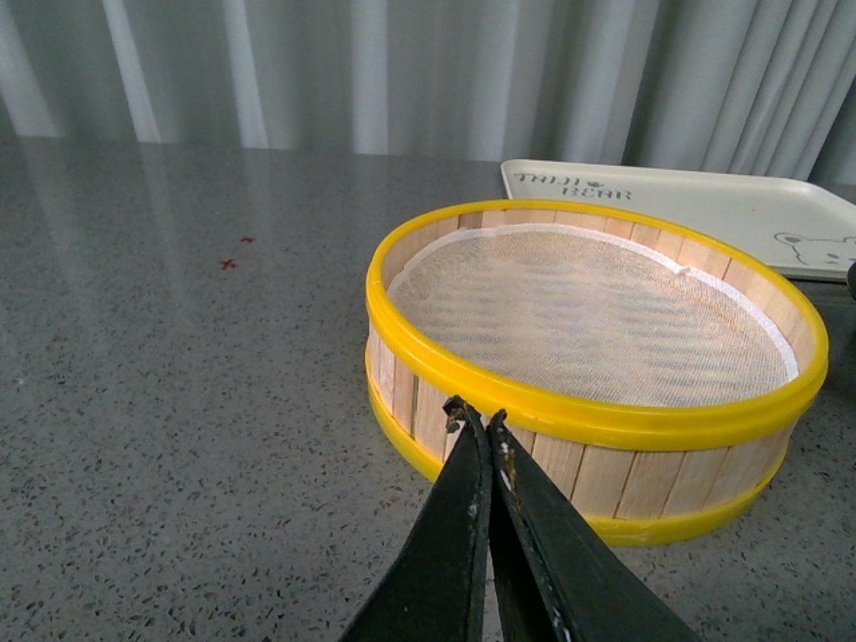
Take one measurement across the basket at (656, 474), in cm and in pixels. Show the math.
Physical size ≈ 18.6 cm
Edges: (367, 285), (787, 436)
Size in the image = sqrt((787 - 367)^2 + (436 - 285)^2) = 446 px
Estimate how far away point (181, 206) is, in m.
0.513
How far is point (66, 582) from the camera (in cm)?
18.7
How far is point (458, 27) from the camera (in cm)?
63.5
